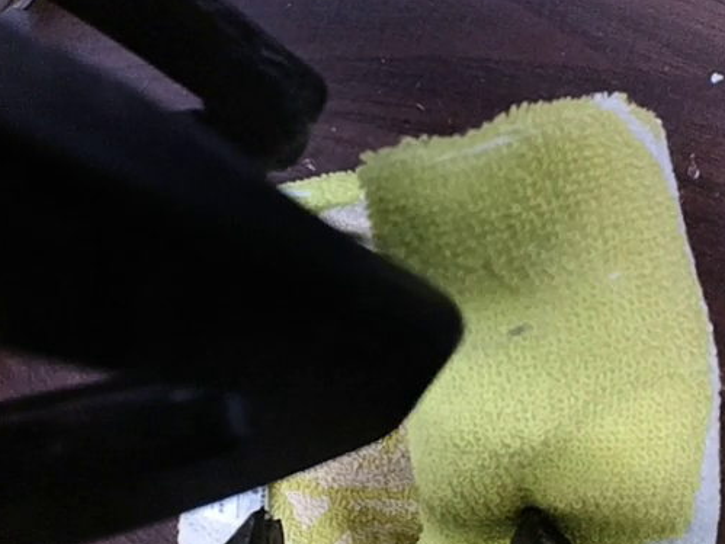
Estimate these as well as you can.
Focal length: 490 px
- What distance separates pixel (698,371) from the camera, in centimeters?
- 5.8 centimeters.
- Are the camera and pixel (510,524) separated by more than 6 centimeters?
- Yes.
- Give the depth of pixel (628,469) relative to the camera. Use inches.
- I'd say 2.4 inches.
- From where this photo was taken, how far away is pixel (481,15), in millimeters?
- 120 millimeters or so.
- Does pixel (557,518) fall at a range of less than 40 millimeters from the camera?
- No.
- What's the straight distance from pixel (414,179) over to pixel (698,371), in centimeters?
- 5.0 centimeters
